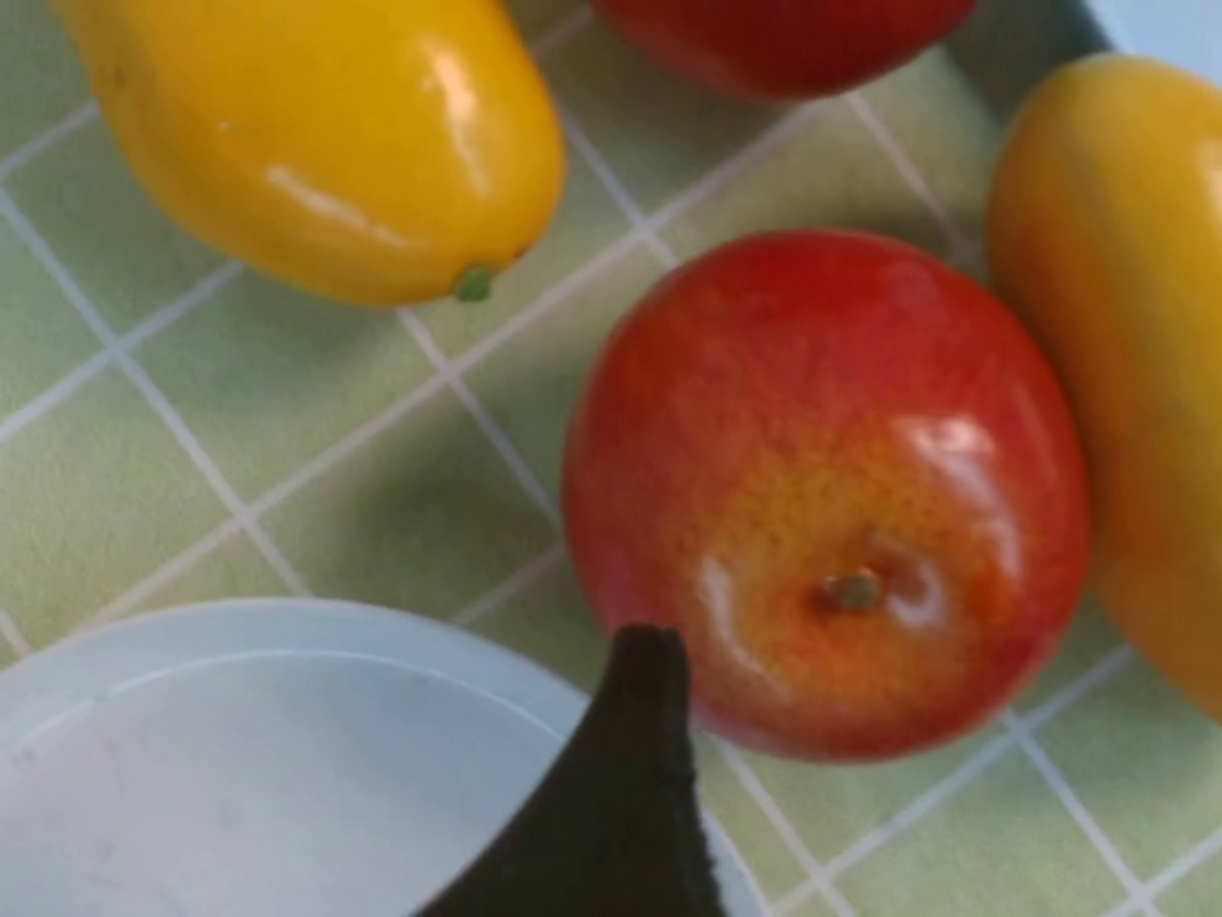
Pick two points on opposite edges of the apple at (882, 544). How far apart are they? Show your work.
Physical size ≈ 7.6 cm
Endpoints: (639, 301), (1023, 685)
Apparent size = √((1023 - 639)² + (685 - 301)²) = 543 px
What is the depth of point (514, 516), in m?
0.22
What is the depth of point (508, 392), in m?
0.22
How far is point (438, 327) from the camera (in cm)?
22.4
